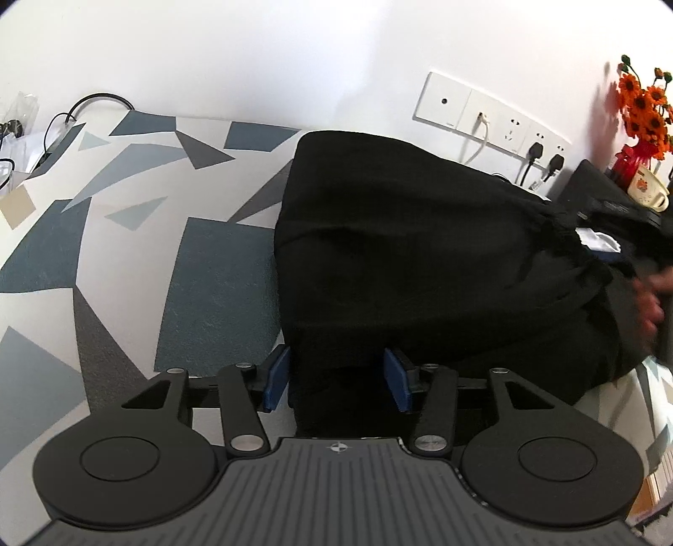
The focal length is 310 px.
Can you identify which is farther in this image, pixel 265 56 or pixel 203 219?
pixel 265 56

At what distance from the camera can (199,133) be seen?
37.4cm

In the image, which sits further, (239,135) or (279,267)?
(239,135)

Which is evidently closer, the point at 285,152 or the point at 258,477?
the point at 258,477

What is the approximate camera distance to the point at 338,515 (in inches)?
1.62

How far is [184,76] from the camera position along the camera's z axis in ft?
1.220

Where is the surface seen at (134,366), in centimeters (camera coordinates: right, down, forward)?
(-11.7, 4.9, 14.8)

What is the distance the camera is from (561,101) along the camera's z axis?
467 millimetres

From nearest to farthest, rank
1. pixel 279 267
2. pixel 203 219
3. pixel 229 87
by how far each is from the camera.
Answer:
pixel 279 267
pixel 203 219
pixel 229 87

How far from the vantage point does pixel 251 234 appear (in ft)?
0.829

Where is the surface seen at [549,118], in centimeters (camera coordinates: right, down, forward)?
(45.2, -35.1, 49.8)

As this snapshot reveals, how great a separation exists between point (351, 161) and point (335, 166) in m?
0.016

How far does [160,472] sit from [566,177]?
2.855 feet

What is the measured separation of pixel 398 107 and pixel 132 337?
512 millimetres

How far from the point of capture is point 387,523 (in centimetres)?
4.0

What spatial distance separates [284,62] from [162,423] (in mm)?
502

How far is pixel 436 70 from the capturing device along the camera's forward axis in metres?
0.430

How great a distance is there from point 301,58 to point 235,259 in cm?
36.8

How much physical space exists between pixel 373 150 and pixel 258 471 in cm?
27.0

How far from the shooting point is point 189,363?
0.528 feet

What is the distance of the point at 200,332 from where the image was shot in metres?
0.178

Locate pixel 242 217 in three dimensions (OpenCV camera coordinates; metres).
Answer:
(-0.087, -0.057, 0.267)

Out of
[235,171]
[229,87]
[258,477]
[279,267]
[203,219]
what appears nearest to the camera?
[258,477]
